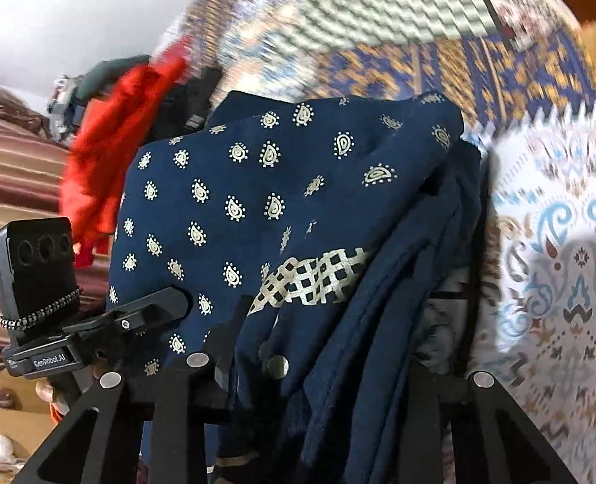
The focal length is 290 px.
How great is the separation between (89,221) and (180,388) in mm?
369

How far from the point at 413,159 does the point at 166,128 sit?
13.46 inches

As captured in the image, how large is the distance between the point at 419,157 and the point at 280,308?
6.7cm

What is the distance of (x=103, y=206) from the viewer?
0.296m

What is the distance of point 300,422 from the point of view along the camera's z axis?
68 mm

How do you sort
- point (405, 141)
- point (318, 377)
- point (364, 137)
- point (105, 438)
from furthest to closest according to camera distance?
1. point (364, 137)
2. point (405, 141)
3. point (318, 377)
4. point (105, 438)

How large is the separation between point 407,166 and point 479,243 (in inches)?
2.77

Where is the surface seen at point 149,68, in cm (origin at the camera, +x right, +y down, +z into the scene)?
(-21.3, -24.8, 32.7)

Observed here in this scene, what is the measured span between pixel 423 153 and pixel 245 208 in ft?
0.253

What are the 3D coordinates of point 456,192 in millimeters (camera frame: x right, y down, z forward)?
(58, -17, 94)

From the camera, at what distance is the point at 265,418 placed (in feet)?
0.234

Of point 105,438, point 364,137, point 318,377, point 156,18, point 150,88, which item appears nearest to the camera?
point 105,438

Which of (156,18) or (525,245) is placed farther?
(156,18)

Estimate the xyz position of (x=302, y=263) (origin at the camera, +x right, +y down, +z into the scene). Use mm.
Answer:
(1, 7, 90)

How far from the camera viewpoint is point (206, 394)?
2.77 inches

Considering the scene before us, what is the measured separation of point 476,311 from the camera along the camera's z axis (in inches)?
4.59

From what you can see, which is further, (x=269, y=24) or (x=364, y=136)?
(x=269, y=24)

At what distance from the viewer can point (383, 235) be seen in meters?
0.084

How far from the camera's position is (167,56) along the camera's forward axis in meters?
0.492

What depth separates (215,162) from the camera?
12.8 centimetres

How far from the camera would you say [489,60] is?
175mm

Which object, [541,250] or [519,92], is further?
[519,92]
